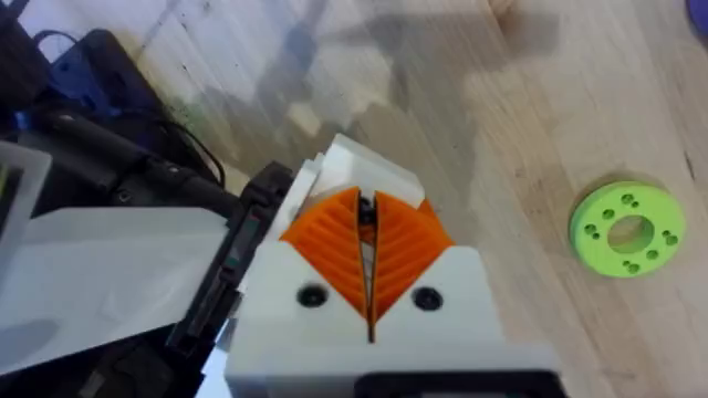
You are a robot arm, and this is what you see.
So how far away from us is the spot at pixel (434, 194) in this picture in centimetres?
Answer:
37.8 centimeters
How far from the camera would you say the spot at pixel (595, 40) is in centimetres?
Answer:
32.1 centimeters
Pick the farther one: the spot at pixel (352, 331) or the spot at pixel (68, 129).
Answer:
the spot at pixel (68, 129)
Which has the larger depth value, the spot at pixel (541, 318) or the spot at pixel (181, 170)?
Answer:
the spot at pixel (541, 318)
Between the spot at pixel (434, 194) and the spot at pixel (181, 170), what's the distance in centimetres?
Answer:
23.4 centimeters
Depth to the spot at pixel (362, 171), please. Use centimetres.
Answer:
20.6 centimeters
